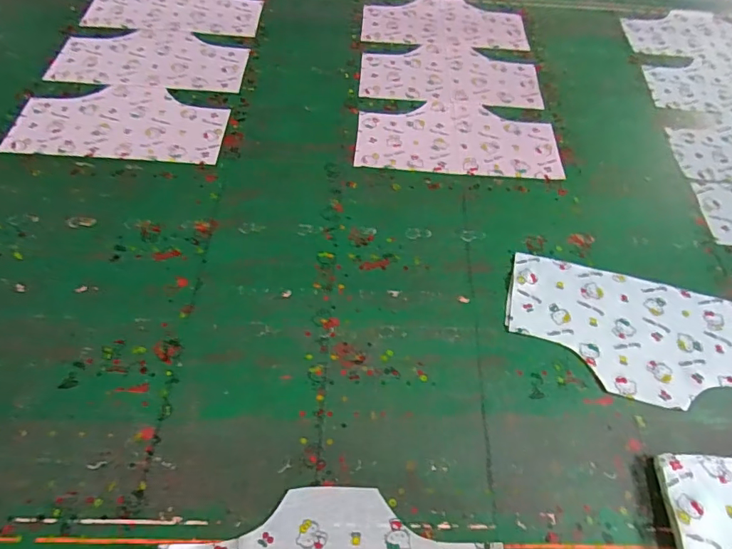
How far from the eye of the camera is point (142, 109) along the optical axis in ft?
2.565

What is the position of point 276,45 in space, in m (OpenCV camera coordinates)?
(-0.168, -0.430, 0.895)

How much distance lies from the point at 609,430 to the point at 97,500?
0.535 m

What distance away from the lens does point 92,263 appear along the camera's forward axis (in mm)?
606

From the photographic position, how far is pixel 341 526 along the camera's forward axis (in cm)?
45.5

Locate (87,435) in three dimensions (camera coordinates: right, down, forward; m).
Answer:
(-0.289, 0.168, 0.493)

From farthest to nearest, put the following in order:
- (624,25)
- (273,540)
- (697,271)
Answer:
(624,25)
(697,271)
(273,540)

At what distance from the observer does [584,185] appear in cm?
72.7

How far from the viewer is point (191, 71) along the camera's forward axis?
0.849 metres

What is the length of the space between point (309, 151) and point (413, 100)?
22.3cm

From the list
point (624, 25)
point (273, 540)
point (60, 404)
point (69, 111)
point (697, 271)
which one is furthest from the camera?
point (624, 25)

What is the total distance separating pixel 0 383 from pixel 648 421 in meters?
0.714

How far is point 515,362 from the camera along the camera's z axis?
0.562 meters

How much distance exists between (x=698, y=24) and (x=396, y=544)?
1.215 metres

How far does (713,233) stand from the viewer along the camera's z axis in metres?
0.692

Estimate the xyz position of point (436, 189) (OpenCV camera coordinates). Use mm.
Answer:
(104, -125, 700)

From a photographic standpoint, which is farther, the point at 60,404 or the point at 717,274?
the point at 717,274

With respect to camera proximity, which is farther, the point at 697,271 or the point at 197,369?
the point at 697,271

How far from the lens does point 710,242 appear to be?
68.1 cm

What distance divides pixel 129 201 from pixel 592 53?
907mm

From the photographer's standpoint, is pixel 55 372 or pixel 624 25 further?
pixel 624 25

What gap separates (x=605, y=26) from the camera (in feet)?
3.383

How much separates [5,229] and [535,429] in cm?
71.2
